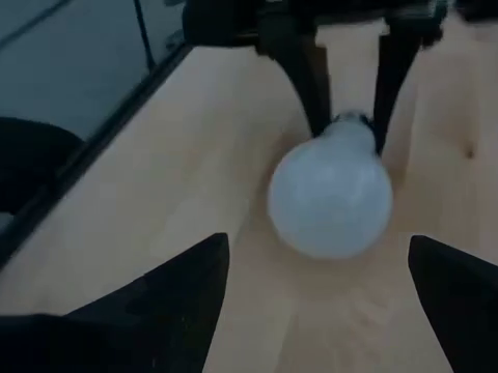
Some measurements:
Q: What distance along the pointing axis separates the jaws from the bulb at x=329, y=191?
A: about 39 mm
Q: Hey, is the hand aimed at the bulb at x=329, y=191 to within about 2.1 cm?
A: yes
